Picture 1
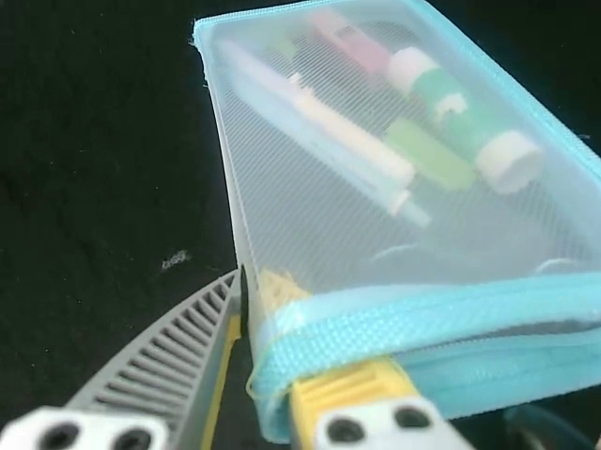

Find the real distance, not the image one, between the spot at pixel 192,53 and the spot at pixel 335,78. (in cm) 8.9
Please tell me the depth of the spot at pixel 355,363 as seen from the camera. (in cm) 9.4
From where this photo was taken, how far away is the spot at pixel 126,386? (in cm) 8.4
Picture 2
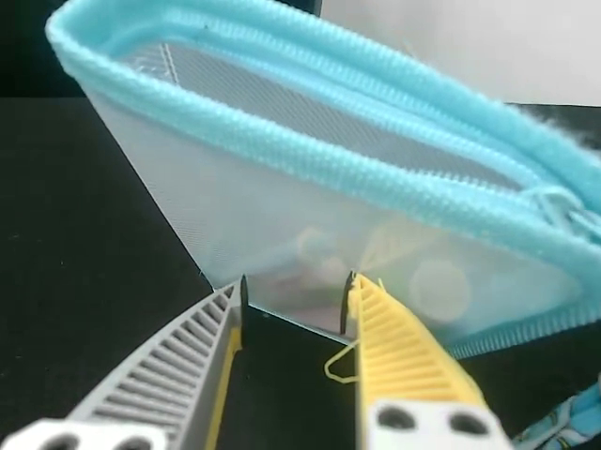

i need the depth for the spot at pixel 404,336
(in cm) 11.4
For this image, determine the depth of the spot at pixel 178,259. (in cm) 31.3
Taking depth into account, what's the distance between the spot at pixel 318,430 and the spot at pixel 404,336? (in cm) 14.9
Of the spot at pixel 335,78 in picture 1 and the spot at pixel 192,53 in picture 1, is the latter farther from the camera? yes
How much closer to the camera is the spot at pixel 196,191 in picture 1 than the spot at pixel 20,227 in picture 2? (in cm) 6.9
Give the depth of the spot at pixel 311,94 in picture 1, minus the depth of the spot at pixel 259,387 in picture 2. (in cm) -4.5
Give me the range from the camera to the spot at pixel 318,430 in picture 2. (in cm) 23.5
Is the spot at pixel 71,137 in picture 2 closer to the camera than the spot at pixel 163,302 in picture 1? no
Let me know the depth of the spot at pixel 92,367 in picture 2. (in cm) 24.8
